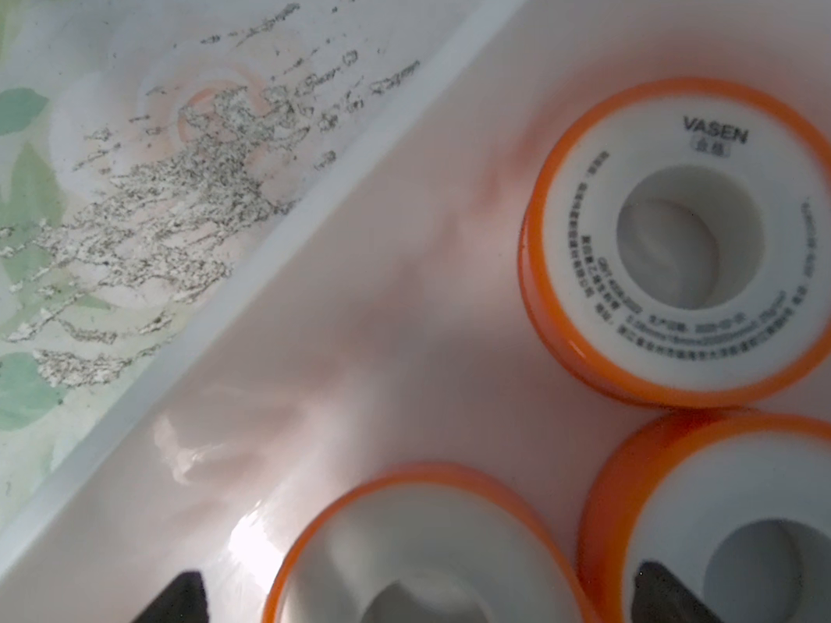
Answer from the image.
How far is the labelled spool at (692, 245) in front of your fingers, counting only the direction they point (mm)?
65 mm
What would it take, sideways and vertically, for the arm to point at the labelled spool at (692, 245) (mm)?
73 mm to the right, 36 mm up
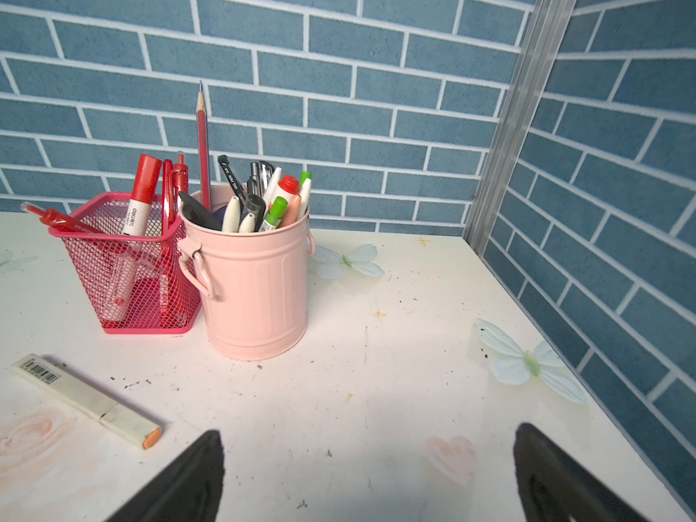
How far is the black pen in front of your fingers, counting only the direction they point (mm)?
186 mm
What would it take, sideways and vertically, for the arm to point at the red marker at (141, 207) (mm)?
197 mm to the left, 18 mm up
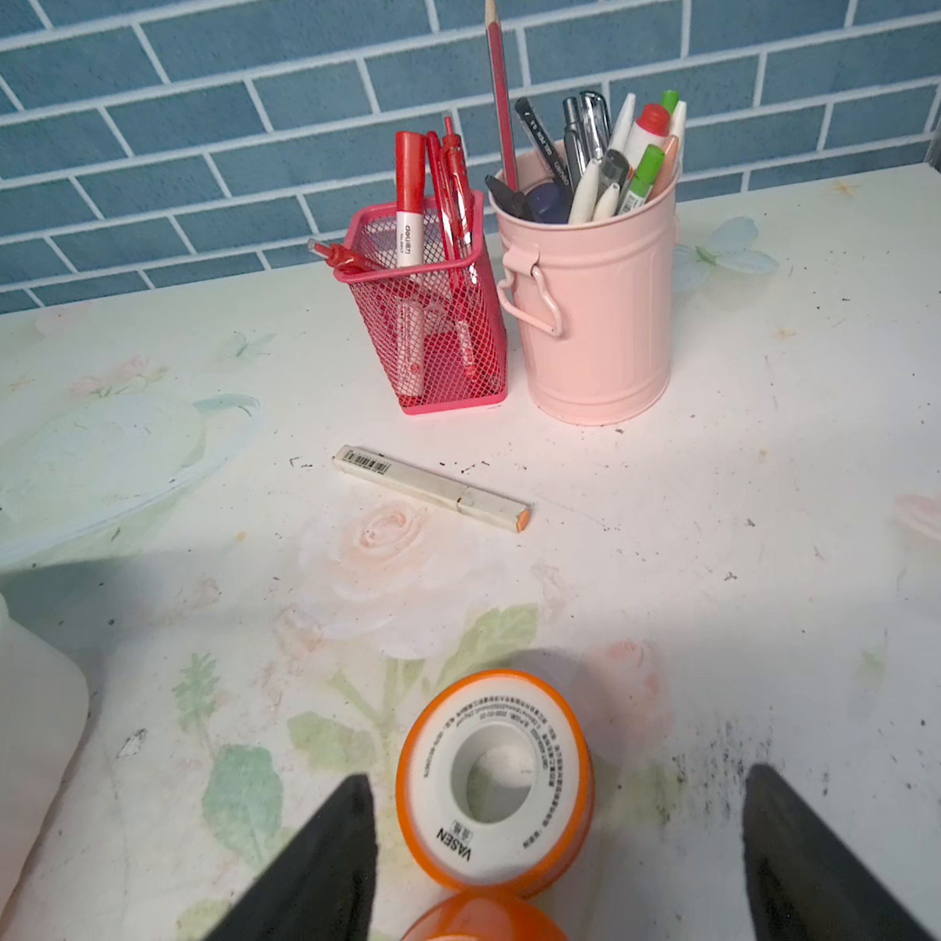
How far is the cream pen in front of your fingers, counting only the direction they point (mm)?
209 mm
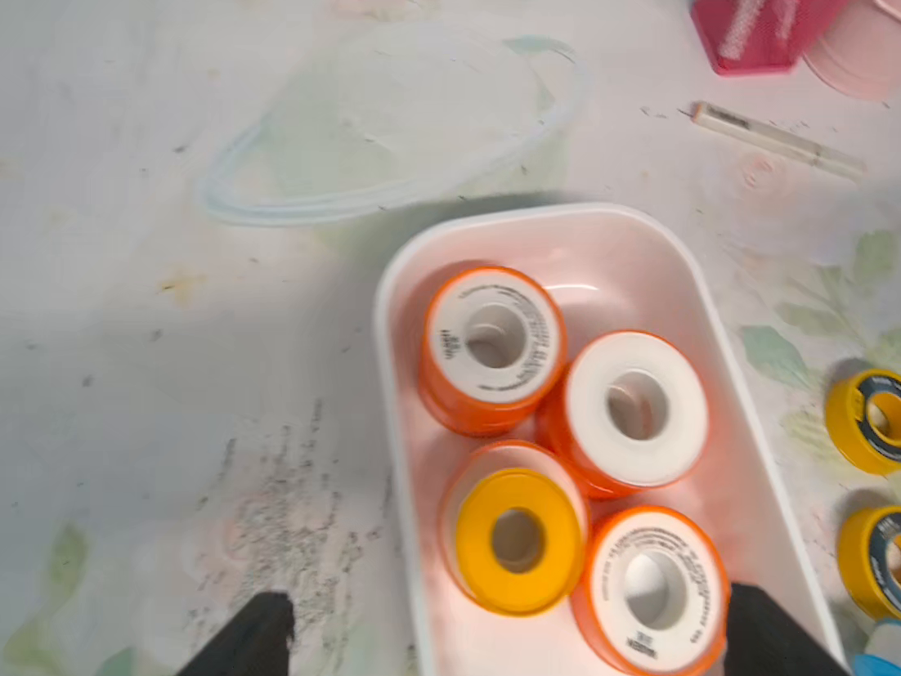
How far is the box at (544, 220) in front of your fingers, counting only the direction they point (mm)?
207 mm
